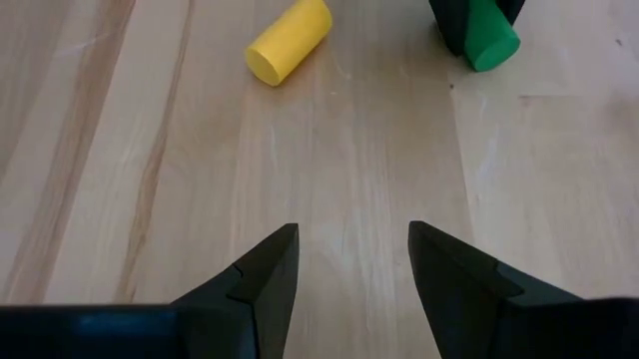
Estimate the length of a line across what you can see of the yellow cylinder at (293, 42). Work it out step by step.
True size ~ 2.8 cm
Endpoints: (274, 23), (306, 55)
Apparent size = sqrt((306 - 274)**2 + (55 - 23)**2) = 45 px
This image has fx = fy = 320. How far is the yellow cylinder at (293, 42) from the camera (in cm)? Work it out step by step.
Depth = focal length * true size / apparent size = 320 * 2.8 / 45 = 19.9 cm
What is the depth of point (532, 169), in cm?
20.6
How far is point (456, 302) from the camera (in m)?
0.073
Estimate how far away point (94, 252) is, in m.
0.179
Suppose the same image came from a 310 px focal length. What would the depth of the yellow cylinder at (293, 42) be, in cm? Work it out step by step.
Depth = focal length * true size / apparent size = 310 * 2.8 / 45 = 19.3 cm
